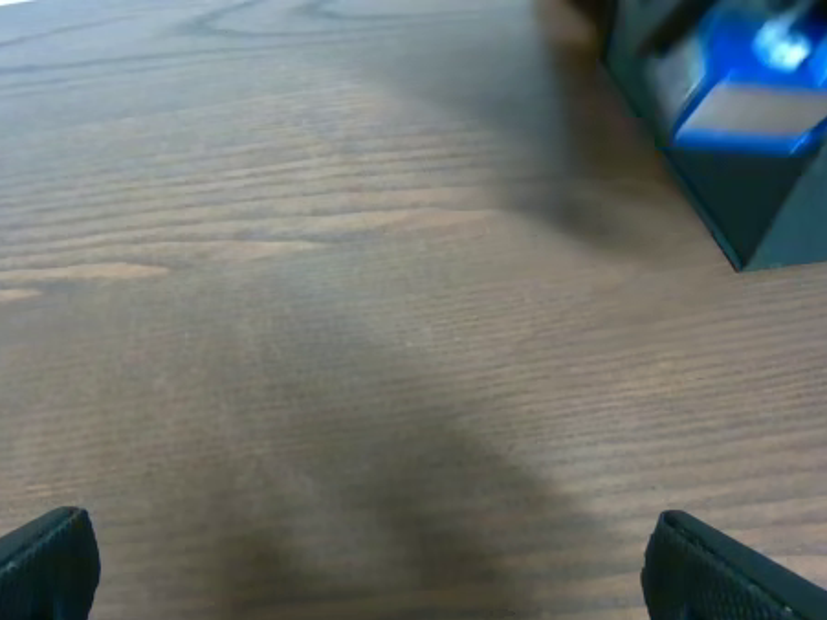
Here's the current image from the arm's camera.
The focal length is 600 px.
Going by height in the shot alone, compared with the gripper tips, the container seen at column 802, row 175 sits higher.
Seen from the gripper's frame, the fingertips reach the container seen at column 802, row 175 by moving 16cm to the right, 3cm up and 15cm forward.
